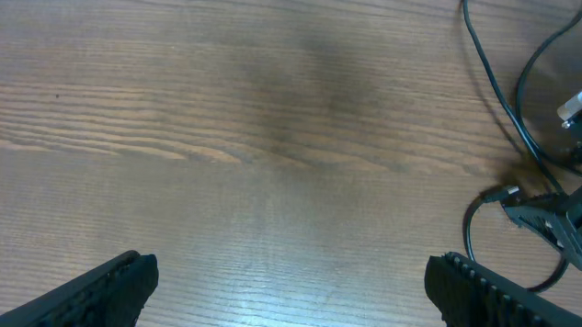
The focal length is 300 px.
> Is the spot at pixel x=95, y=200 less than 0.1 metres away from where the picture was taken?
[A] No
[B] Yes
A
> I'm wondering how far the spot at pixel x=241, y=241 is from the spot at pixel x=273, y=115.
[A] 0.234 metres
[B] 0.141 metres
B
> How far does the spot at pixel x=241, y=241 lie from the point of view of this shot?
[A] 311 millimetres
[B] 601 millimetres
A
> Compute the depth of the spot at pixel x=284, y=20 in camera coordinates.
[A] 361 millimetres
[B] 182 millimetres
A
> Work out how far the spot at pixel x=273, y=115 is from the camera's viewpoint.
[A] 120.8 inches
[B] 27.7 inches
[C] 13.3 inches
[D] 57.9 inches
C
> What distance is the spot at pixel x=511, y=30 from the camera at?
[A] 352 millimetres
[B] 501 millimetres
A
